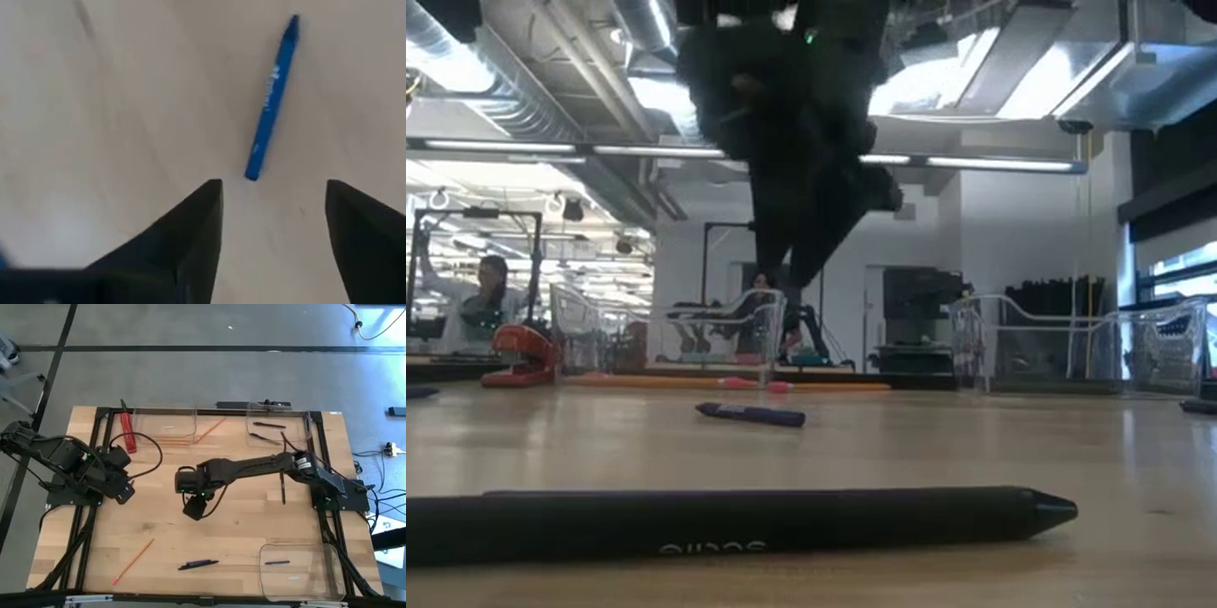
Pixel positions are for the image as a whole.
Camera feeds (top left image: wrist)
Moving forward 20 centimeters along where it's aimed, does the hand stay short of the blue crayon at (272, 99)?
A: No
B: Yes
A
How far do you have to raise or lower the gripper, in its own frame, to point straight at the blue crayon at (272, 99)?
0.8 centimeters up
